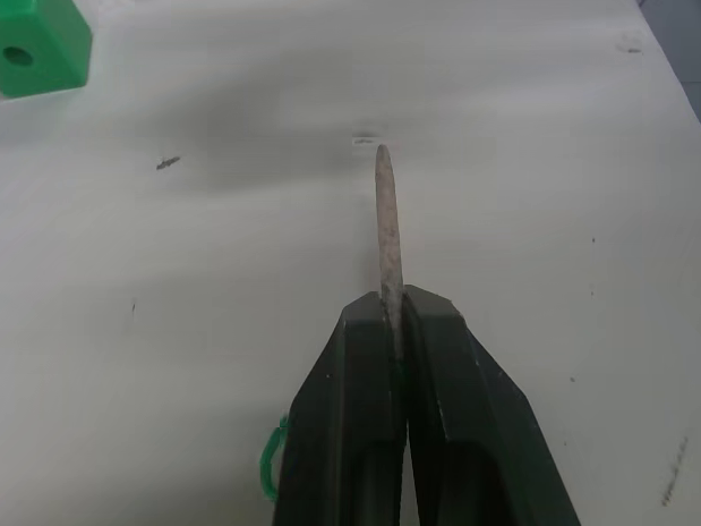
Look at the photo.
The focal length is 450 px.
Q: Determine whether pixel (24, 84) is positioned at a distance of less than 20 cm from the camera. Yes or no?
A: yes
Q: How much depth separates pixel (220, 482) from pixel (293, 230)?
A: 2.8 cm
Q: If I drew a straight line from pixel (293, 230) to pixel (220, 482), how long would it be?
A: 6.4 cm
